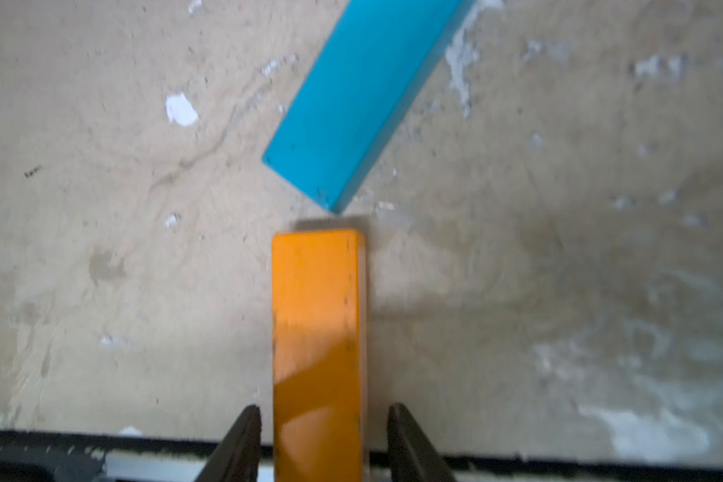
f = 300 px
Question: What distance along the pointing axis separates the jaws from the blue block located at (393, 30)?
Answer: About 4.0 cm

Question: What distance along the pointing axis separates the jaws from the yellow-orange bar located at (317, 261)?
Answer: About 1.6 cm

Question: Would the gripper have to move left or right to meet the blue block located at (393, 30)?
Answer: Right

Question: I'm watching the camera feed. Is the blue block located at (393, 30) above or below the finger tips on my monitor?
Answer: Above

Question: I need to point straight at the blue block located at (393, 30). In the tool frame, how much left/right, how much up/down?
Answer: Right: 2.0 cm, then up: 10.3 cm

